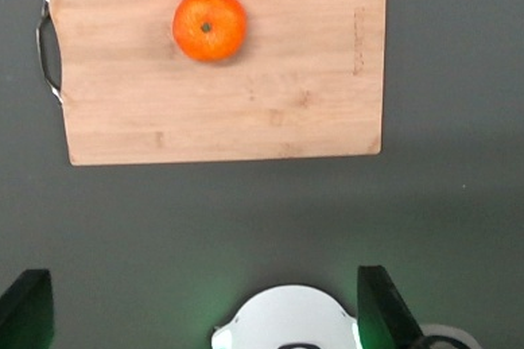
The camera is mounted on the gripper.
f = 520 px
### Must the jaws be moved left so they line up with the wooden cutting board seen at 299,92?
no

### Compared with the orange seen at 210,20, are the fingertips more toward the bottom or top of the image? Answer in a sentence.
The fingertips are closer to the bottom edge than the orange seen at 210,20.

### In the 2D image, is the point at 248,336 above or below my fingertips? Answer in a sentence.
In the 2D image, the point at 248,336 is below the fingertips.

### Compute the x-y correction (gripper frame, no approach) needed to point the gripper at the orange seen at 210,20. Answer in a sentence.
To center the orange seen at 210,20 on the tool axis, the gripper moves 1.6 centimetres to the left and 10.9 centimetres up.

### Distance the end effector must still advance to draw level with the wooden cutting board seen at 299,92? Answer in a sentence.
For the fingertips to be even with the wooden cutting board seen at 299,92, the arm must advance 37.8 centimetres.

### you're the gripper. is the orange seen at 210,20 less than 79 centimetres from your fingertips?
yes

